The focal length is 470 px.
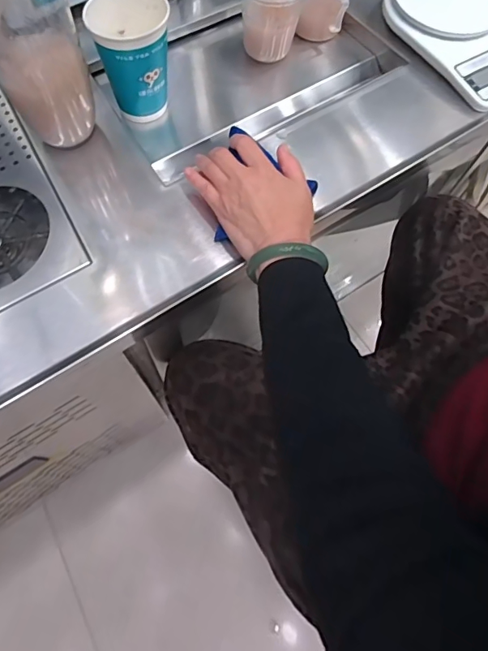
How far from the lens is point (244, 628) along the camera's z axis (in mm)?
1075

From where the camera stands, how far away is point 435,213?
647mm

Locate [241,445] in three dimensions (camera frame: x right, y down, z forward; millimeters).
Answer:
(-5, 100, 525)

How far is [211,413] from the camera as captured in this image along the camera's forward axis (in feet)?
1.803

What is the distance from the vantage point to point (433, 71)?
0.511 meters

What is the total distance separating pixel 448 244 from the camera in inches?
24.04

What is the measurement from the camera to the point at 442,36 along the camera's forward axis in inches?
19.42

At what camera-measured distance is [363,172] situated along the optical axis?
1.066 metres

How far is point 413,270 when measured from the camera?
2.120 feet

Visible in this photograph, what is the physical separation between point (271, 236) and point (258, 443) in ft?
0.701

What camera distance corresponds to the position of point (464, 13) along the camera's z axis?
49.9cm

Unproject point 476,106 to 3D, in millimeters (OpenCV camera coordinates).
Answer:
(265, -254, 497)

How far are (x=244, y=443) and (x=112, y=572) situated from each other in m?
0.672

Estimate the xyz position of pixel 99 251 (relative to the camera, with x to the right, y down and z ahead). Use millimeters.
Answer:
(-202, -114, 634)
